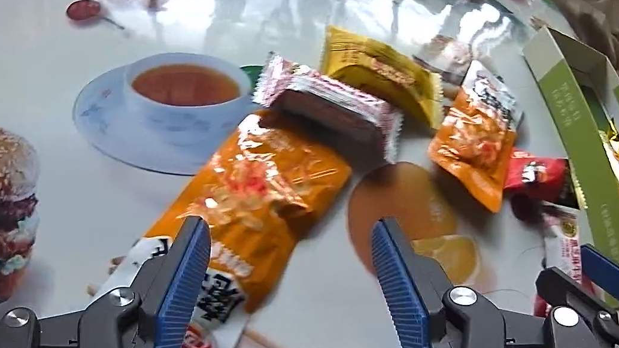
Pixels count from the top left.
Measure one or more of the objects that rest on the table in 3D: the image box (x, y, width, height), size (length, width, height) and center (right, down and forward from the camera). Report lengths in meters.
red snack packet: [253, 54, 150, 109]; [0.074, 0.026, 0.020]; [0.011, -0.031, 0.174] m

